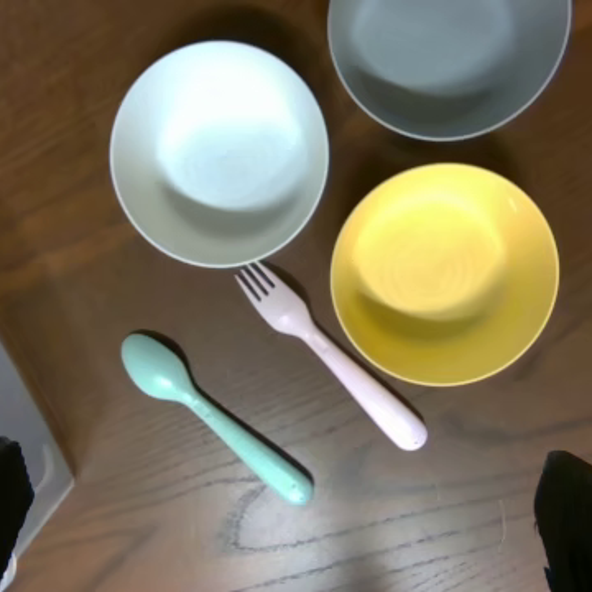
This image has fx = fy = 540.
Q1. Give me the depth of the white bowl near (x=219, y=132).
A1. Looks like 12.9 inches.

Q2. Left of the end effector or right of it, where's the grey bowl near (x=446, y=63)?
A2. That's right.

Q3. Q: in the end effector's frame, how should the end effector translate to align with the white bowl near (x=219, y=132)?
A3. Just 1.4 inches left and 1.0 inches up.

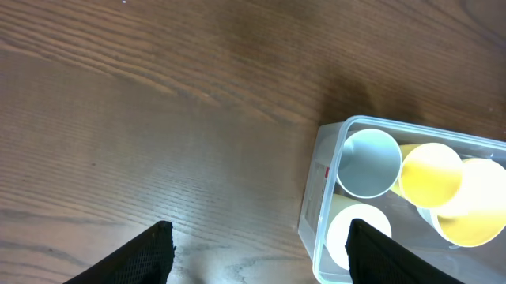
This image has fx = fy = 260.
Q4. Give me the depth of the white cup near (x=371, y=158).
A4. Looks like 12.7 inches.

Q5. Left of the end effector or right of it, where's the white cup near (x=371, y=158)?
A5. That's right.

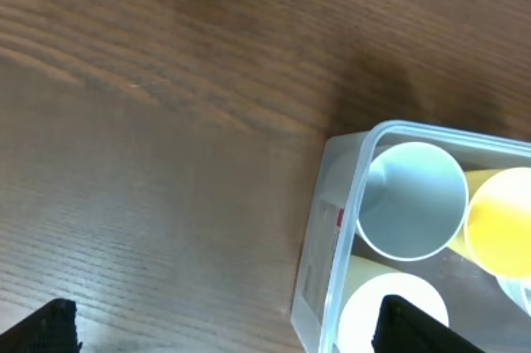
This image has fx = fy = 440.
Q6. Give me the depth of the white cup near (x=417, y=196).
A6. Looks like 12.7 inches.

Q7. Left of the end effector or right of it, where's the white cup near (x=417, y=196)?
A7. That's right.

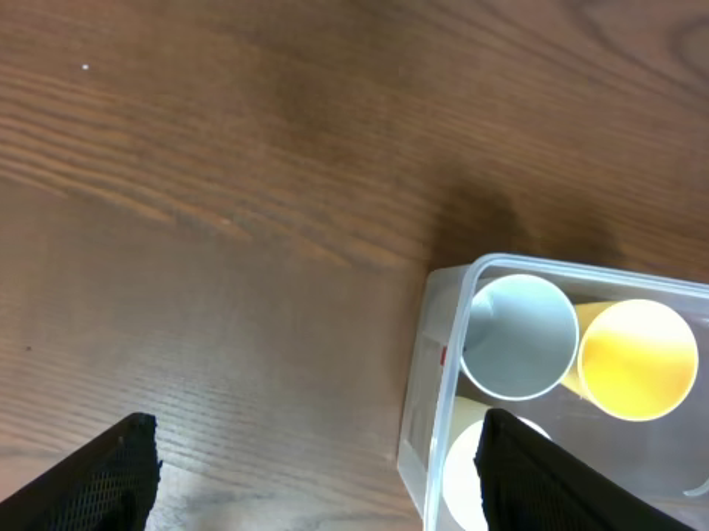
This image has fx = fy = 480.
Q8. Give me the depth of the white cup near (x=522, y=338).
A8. Looks like 13.1 inches.

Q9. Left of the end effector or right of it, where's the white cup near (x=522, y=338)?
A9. That's right.

